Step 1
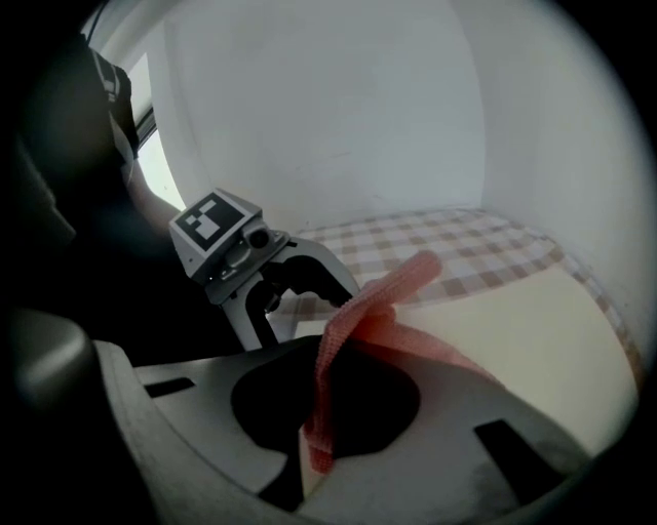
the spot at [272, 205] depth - 20 inches
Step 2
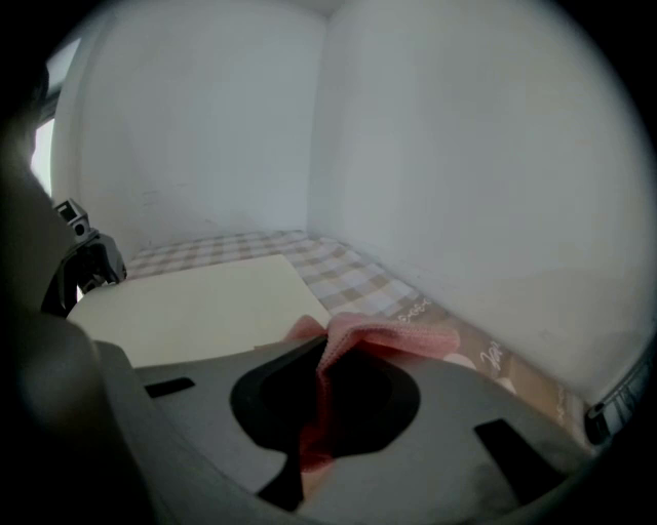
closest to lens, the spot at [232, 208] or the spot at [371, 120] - the spot at [371, 120]
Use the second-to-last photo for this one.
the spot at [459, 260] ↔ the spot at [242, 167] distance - 25 inches
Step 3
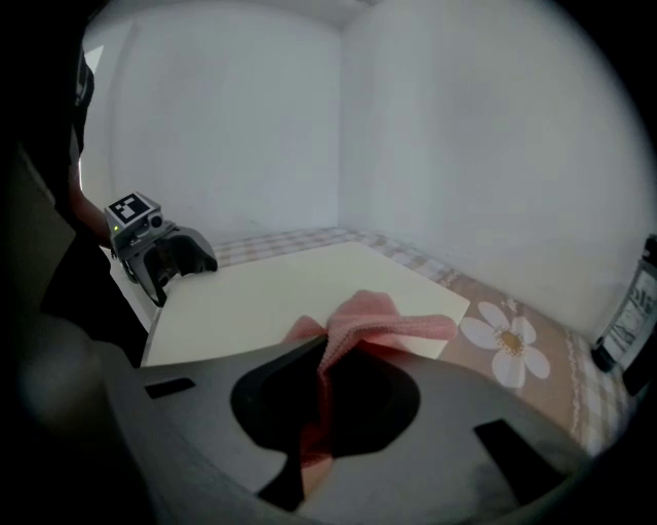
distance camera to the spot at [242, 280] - 8 inches
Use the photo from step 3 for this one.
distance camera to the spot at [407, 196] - 18 inches
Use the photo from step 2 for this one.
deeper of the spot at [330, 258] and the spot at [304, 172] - the spot at [304, 172]
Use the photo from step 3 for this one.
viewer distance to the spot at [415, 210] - 17 inches
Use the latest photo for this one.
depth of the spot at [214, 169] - 17 inches
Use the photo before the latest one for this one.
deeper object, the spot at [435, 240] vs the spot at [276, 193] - the spot at [276, 193]
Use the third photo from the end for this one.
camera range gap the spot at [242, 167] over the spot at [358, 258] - 4 inches
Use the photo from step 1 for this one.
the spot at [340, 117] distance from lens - 14 inches
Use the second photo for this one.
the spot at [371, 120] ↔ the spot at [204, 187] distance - 23 inches
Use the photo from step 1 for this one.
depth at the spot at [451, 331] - 4 inches
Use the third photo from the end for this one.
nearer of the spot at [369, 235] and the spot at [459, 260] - the spot at [459, 260]
